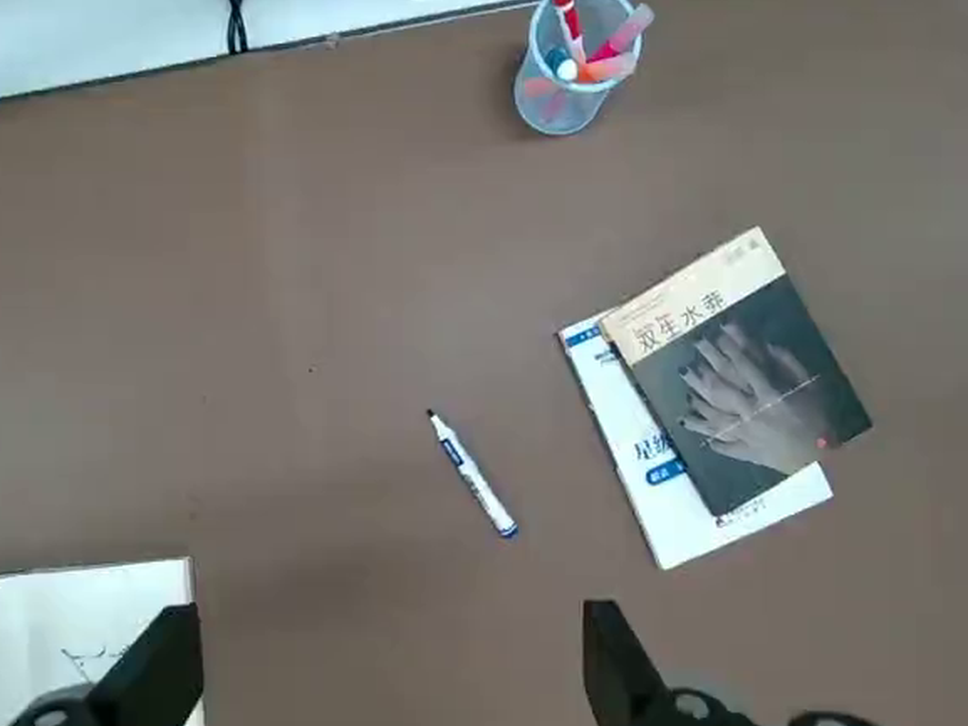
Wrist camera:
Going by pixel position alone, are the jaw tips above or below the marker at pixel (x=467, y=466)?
Below.
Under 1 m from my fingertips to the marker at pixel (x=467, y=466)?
Yes.
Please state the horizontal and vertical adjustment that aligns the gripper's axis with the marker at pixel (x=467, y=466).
Right 0.038 m and down 0.075 m.
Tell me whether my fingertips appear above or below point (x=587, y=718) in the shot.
Above.
